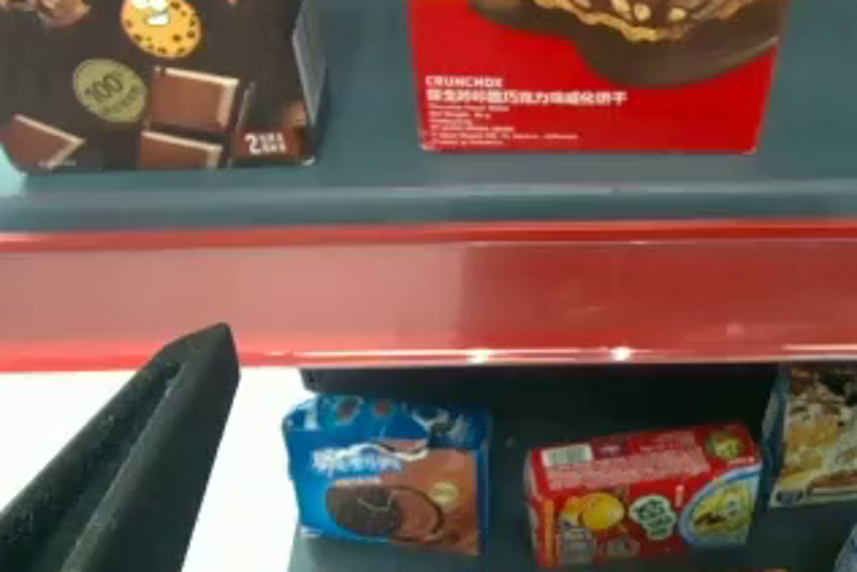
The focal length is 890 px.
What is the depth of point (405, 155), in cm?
22.6
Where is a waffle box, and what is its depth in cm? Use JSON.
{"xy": [598, 23], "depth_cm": 19.9}
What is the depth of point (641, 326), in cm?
23.0
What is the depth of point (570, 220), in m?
0.218
